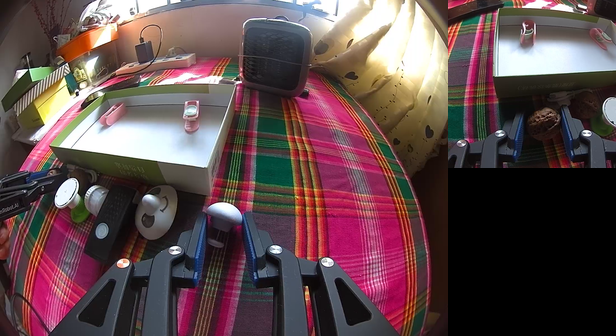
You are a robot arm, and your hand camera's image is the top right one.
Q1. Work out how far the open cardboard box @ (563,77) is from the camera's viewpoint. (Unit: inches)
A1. Somewhere near 4.7 inches.

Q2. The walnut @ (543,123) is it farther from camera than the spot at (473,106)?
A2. no

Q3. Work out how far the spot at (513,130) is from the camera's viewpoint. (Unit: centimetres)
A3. 8.4 centimetres or so.

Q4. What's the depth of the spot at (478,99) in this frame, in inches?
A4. Estimated at 5.1 inches.

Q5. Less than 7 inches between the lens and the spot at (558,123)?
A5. yes

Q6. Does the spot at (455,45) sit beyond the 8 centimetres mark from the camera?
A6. yes

